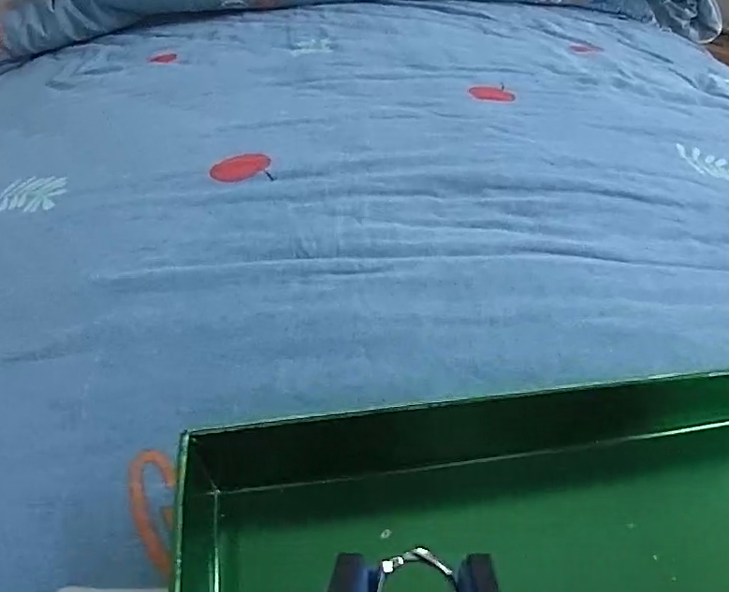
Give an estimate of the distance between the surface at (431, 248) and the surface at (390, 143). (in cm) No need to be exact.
14 cm
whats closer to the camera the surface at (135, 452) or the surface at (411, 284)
the surface at (135, 452)
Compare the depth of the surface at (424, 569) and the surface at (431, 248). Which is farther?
the surface at (431, 248)
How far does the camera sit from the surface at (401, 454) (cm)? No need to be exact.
18 cm
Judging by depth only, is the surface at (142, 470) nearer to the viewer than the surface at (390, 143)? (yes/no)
yes
